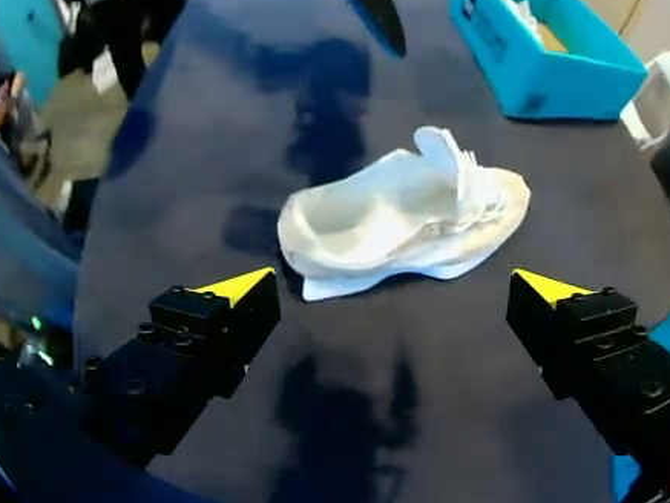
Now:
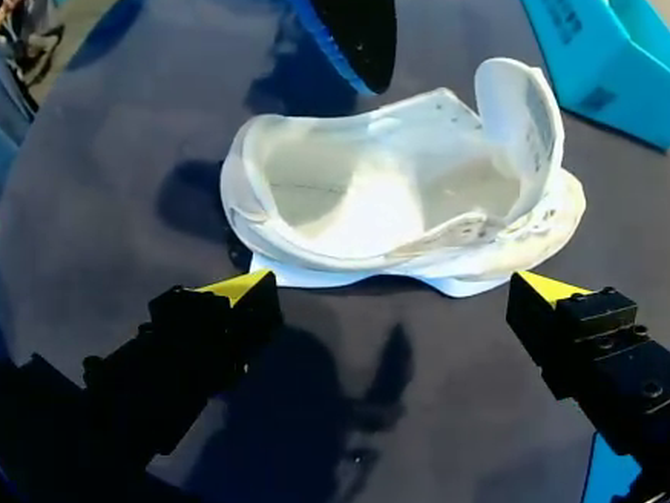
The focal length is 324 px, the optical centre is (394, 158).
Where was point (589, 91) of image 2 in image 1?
[524, 100]
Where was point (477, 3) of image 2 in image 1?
[420, 46]
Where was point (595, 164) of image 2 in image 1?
[543, 156]
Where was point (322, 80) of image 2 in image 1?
[315, 149]
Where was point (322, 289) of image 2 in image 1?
[355, 293]
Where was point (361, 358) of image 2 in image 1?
[391, 336]
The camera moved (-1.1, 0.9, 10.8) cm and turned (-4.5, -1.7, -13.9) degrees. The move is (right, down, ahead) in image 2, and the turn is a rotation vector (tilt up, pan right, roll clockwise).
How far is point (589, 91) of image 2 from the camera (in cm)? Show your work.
In image 1: (524, 100)
Lens distortion: too large to triangulate
Depth by eye ≈ 35.9 cm
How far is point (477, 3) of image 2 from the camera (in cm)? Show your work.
In image 1: (420, 46)
Lens distortion: too large to triangulate
Depth by eye ≈ 46.7 cm
